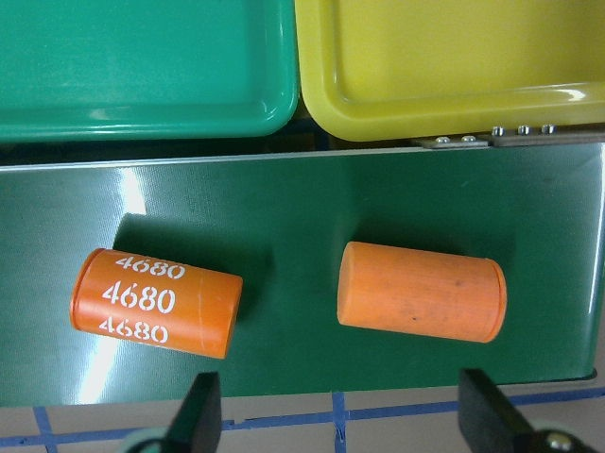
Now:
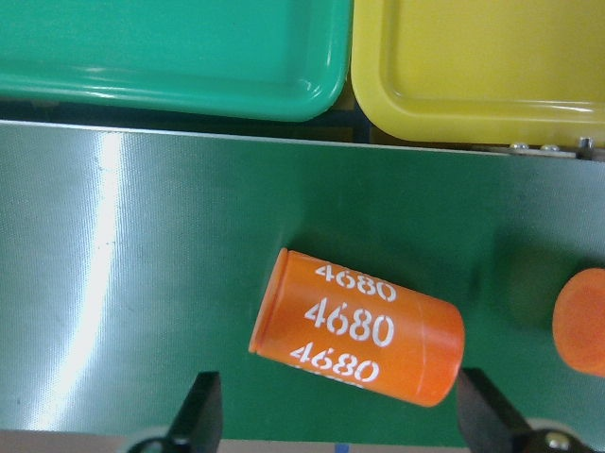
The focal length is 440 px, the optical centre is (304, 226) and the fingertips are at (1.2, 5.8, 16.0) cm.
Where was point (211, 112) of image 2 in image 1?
[190, 137]
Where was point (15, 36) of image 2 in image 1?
[24, 89]
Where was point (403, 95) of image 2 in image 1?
[351, 101]
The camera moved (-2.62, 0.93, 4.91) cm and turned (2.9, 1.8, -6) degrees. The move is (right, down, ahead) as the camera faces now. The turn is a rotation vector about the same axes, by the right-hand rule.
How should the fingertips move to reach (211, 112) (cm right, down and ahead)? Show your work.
Same point in image 1: (190, 137)
Lens distortion: small
Without the rotation = (190, 137) rotated by (-2.9, -1.8, 6) degrees = (185, 147)
Parallax in y = 147 − 112 = 35 px
Pixels from centre = 147 − 226 = -79 px
Depth = (focal length × move down − pixels from centre × move ahead) ÷ parallax = (440 × 0.93 − (-79) × 4.91) ÷ 35 = (409.2 − (-387.89)) ÷ 35 = 797.09 ÷ 35 = 22.8 cm
Right of the camera = (x − centre x) × depth ÷ focal length = (211 − 304) × 22.8 ÷ 440 = -4.8 cm
Down from the camera = (y − centre y) × depth ÷ focal length = (112 − 226) × 22.8 ÷ 440 = -5.9 cm
Offset = (right, down, depth) − fingertips = (-4.8, -5.9, 22.8) − (1.2, 5.8, 16.0) = (-6.0, -11.7, 6.8) cm
Would closing now pinch that exact spot? no
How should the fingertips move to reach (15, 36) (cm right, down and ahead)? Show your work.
Same point in image 1: (24, 89)
Lens distortion: small
Without the rotation = (24, 89) rotated by (-2.9, -1.8, 6) degrees = (24, 81)
Parallax in y = 81 − 36 = 45 px
Pixels from centre = 81 − 226 = -145 px
Depth = (focal length × move down − pixels from centre × move ahead) ÷ parallax = (440 × 0.93 − (-145) × 4.91) ÷ 45 = (409.2 − (-711.95)) ÷ 45 = 1121.15 ÷ 45 = 24.9 cm
Right of the camera ≈ -16.5 cm
Down from the camera ≈ -10.9 cm
Offset = (right, down, depth) − fingertips = (-16.5, -10.9, 24.9) − (1.2, 5.8, 16.0) = (-17.7, -16.7, 8.9) cm
Would closing now pinch that exact spot? no
